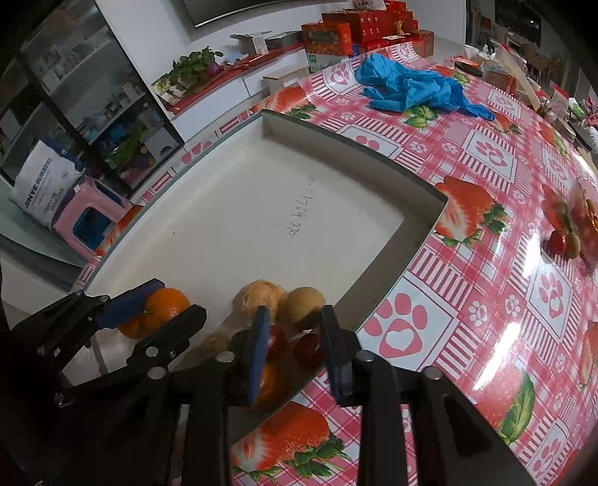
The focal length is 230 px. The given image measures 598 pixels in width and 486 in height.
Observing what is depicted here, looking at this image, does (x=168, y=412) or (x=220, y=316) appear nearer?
(x=168, y=412)

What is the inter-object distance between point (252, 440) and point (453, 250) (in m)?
0.207

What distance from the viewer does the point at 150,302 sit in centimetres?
13.1

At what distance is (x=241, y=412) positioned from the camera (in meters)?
0.130

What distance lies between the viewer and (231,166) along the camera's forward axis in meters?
0.232

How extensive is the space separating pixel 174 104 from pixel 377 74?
1.345 metres

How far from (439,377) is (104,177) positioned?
5.045 feet

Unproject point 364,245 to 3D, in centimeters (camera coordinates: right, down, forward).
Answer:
(5.3, -0.8, 16.3)

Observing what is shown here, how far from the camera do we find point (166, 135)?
1.106m

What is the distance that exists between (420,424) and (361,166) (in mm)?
182

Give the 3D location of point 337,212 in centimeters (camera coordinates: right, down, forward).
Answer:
(3.6, -3.5, 18.0)

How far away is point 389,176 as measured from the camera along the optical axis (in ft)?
0.533

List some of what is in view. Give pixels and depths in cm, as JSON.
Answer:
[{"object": "worktop", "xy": [486, 209], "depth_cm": 15.5}]

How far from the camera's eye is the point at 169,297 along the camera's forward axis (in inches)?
5.32

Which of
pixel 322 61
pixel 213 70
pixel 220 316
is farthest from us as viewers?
pixel 322 61

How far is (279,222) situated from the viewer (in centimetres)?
18.7

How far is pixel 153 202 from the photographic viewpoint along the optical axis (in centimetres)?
19.6

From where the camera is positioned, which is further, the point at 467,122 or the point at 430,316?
the point at 467,122
